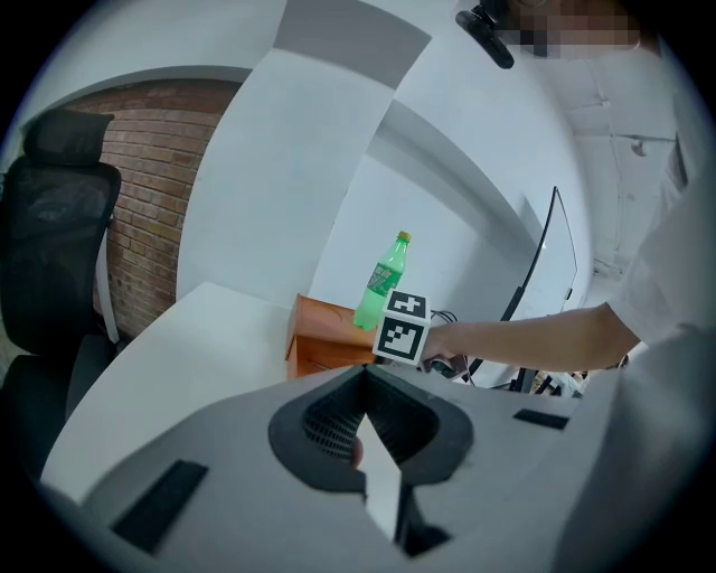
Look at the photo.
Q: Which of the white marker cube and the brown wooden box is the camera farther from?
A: the brown wooden box
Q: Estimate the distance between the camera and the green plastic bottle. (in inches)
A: 13.7 in
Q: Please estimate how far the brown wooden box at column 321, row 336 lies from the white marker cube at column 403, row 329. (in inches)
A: 6.4 in
